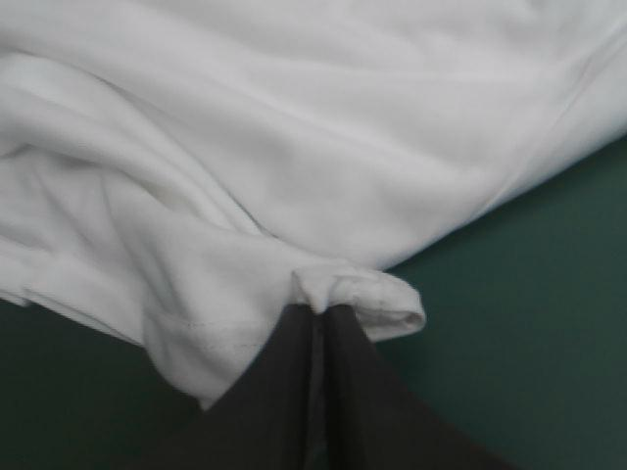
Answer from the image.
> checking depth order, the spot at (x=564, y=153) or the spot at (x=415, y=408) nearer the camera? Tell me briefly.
It's the spot at (x=415, y=408).
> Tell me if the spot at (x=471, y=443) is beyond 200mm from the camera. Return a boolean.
false
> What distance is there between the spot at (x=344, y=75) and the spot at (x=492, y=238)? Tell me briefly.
Somewhere around 84mm.
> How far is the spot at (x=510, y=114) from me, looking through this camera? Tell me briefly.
That's 175mm.
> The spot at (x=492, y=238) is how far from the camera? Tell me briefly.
Roughly 177mm from the viewpoint.
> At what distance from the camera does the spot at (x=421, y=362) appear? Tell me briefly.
It's 166mm away.
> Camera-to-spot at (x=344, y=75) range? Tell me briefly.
It's about 193mm away.
